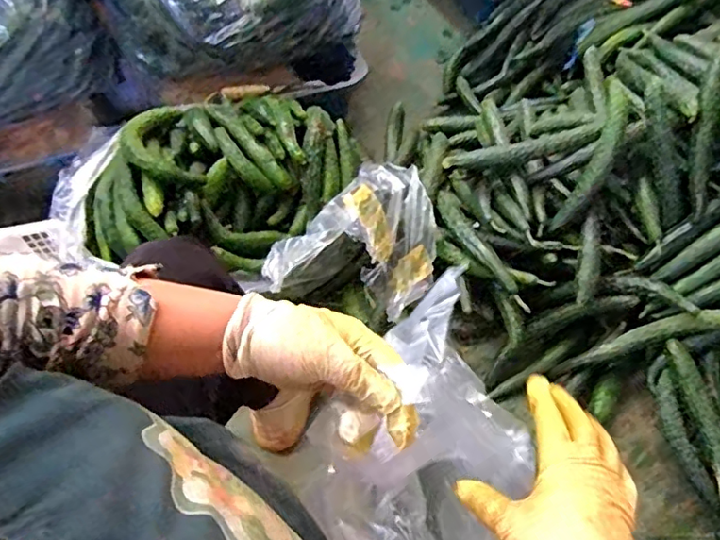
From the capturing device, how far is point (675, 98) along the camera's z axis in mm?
873

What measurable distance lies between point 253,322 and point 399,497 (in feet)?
1.223

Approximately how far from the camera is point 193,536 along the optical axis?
275 millimetres

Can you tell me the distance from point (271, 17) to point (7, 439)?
39.79 inches

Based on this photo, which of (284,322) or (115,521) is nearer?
(115,521)

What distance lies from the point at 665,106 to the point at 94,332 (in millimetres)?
870

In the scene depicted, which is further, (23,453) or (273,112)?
(273,112)

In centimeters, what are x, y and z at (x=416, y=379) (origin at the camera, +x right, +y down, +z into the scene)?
(4.0, 7.6, 38.3)

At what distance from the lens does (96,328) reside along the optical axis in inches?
14.99

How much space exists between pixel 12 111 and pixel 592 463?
3.764ft

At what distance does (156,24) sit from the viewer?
1.096 metres

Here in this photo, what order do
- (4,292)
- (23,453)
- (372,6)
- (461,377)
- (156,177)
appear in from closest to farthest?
(23,453) < (4,292) < (461,377) < (156,177) < (372,6)

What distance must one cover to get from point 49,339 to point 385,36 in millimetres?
1461

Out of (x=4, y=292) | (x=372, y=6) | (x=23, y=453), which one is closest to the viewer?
(x=23, y=453)

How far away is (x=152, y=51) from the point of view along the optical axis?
3.754 feet

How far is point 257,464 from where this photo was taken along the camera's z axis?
48.4 cm

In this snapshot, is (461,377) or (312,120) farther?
(312,120)

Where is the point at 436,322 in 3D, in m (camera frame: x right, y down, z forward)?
(0.084, 0.057, 0.602)

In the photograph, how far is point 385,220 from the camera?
3.237 ft

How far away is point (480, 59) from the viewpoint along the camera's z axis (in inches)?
53.11

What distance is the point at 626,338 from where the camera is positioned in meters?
0.902

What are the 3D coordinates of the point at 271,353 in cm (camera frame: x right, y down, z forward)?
(-5.9, 5.7, 38.3)

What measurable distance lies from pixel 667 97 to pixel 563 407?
2.190 feet
